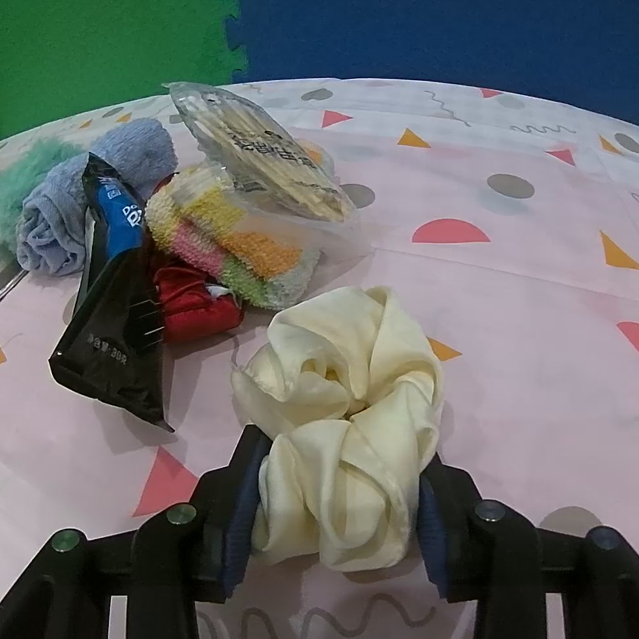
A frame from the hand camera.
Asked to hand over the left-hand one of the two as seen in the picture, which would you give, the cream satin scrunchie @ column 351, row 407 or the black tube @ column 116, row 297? The black tube.
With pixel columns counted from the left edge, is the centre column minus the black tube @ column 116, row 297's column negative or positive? Positive.
